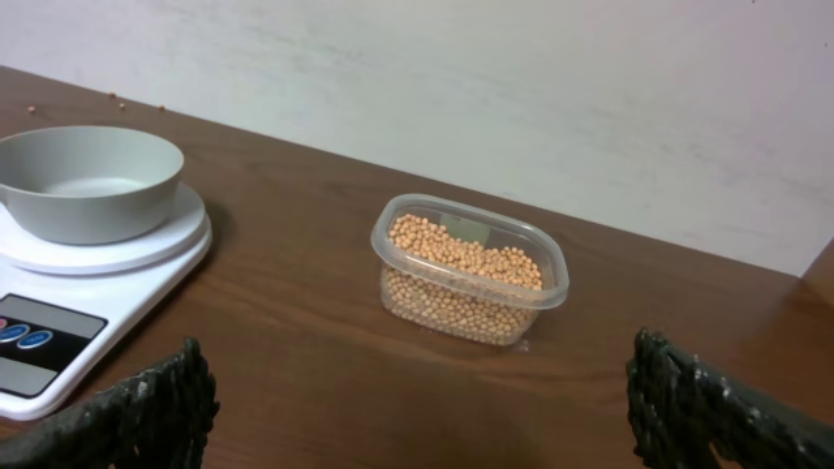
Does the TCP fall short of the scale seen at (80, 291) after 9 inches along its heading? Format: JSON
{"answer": false}

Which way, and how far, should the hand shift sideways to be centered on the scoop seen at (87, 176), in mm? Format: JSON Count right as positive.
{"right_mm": -268}

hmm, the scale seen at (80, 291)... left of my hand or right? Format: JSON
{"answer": "left"}

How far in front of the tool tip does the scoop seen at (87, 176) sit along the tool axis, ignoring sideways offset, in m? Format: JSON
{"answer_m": 0.257}

